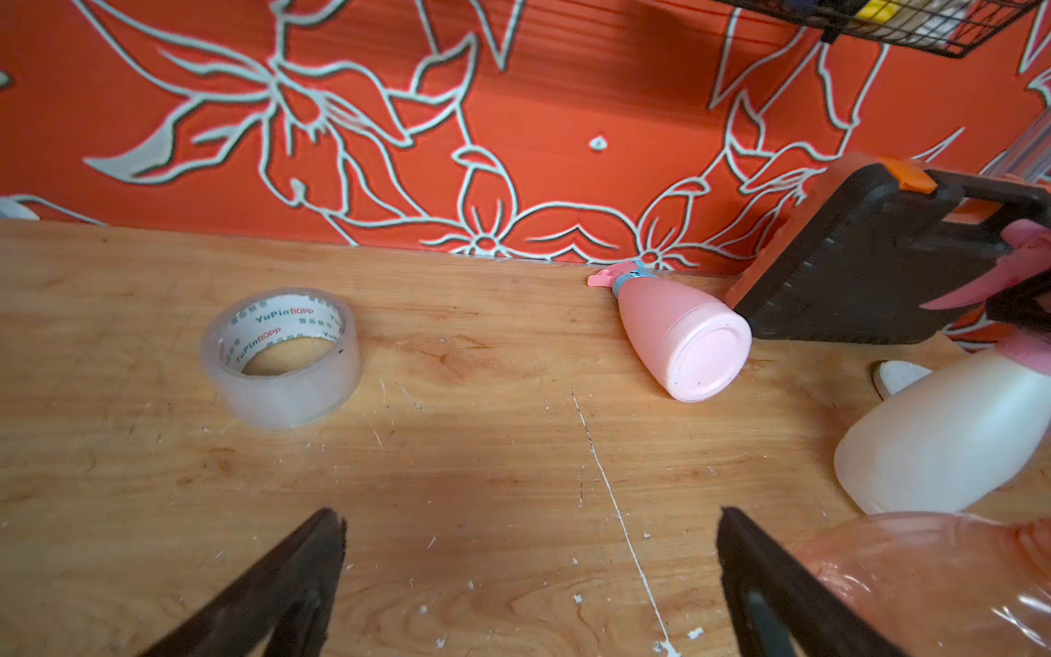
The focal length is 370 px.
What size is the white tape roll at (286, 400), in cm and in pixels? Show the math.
True span ~ 10.1 cm
Edges: (261, 293), (307, 422)
Span in the image = sqrt((307 - 261)**2 + (422 - 293)**2) = 137 px
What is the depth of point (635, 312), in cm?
35.4
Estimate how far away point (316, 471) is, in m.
0.241
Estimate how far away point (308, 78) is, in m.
0.342
